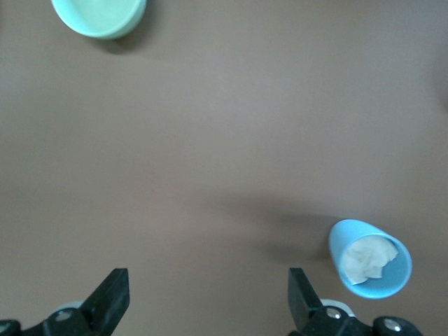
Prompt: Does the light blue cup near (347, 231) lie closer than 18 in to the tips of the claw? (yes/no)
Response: yes

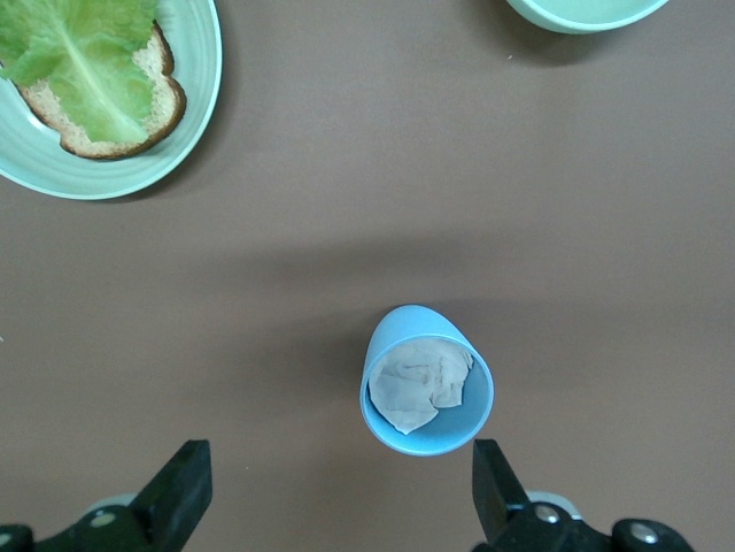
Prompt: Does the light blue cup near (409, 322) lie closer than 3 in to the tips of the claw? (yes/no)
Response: no

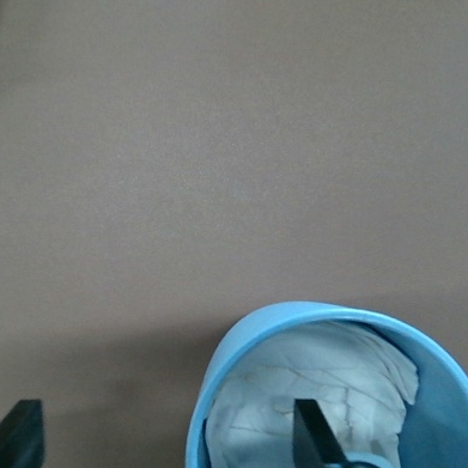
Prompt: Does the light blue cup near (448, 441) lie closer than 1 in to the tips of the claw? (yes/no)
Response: no

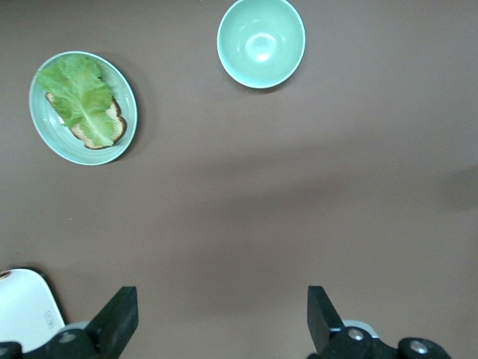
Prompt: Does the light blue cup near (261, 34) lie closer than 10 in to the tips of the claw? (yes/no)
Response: no

